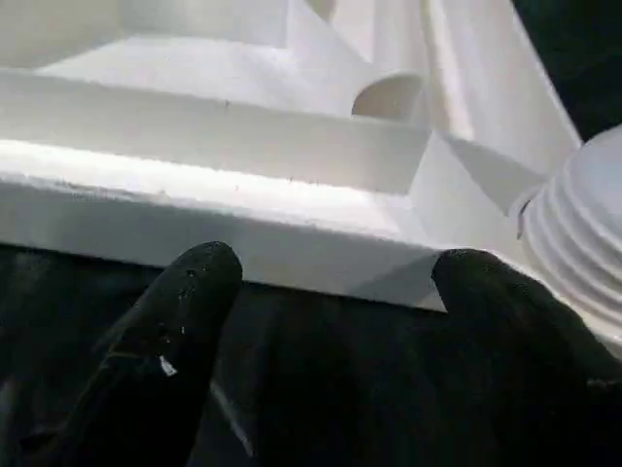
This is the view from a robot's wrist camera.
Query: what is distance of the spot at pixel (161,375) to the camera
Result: 67 mm
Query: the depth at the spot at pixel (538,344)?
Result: 70 mm
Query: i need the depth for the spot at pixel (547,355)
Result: 68 mm
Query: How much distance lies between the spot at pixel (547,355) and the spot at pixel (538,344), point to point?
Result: 3 mm
